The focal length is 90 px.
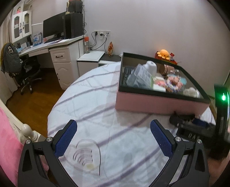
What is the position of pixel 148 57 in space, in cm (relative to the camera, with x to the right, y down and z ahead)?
(14.4, -15.1, 31.4)

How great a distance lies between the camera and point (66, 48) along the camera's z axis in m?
0.784

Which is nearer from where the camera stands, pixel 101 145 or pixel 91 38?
pixel 101 145

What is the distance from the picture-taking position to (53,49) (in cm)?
77.6

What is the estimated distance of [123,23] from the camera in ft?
3.113

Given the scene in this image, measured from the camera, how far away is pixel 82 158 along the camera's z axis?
0.110 metres

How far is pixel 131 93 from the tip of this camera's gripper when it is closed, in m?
0.052

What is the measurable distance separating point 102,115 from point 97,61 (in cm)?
99.1

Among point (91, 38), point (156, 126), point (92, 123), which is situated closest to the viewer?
point (156, 126)

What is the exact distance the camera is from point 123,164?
4.29 inches

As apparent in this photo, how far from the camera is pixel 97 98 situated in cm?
20.8

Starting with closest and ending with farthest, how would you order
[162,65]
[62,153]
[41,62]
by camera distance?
[62,153] < [162,65] < [41,62]

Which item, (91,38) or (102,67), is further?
(91,38)

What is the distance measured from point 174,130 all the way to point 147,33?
4.412 feet

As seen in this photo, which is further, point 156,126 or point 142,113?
point 142,113

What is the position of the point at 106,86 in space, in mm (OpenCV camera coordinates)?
(-18, -22, 243)

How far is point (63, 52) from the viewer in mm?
819

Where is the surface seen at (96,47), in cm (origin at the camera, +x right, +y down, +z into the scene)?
(-25.8, -75.2, 125.7)

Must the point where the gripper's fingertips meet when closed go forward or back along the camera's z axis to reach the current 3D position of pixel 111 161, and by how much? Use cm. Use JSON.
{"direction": "back", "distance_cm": 1.9}

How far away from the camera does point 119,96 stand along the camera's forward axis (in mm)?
158

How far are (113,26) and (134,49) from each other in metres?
0.484

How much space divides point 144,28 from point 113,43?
1.747 ft

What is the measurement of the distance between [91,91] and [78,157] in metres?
0.157

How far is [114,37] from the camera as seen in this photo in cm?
112.2

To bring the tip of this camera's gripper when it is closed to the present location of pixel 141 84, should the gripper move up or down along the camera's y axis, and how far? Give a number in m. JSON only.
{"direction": "up", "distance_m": 0.056}

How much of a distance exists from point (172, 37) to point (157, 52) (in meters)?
0.425

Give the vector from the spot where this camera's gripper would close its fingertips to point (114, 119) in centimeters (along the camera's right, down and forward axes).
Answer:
(0.4, 1.5, 4.1)
